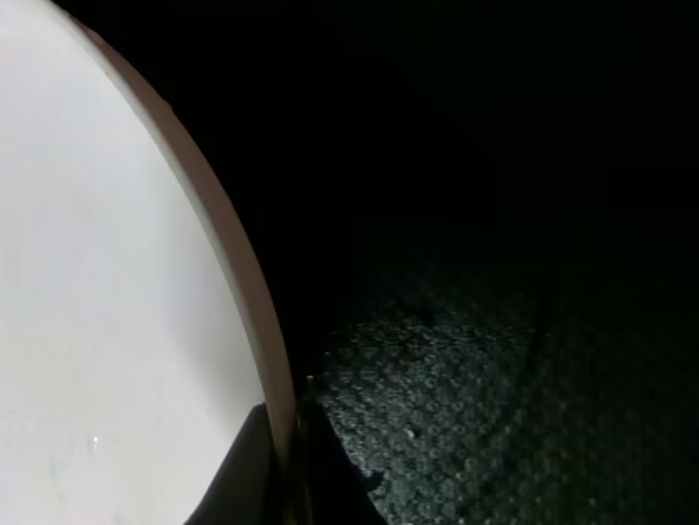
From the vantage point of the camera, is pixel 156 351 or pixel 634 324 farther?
pixel 634 324

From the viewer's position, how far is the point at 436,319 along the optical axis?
0.147m

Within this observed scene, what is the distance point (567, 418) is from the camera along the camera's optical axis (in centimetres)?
14.9

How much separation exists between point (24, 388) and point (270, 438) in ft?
0.272

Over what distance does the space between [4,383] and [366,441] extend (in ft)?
0.317

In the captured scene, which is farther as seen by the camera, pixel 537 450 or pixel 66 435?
pixel 537 450

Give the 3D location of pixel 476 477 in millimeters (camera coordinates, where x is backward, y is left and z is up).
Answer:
(-153, -34, -58)

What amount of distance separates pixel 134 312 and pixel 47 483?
56 mm

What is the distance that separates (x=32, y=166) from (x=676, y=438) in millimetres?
167

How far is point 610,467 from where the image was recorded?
0.491 feet

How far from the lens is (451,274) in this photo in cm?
14.5

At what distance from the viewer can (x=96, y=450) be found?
0.404 ft

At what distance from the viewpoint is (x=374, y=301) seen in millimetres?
148

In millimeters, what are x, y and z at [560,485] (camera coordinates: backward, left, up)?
(-151, -54, -58)

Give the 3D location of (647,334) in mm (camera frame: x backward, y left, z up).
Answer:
(-144, -72, -18)

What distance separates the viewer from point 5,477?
131 mm

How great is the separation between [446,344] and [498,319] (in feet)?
0.048

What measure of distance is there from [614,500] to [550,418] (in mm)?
27

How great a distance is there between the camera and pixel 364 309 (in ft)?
0.486

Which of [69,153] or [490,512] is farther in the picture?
[490,512]

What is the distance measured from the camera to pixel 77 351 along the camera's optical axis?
11.9 cm
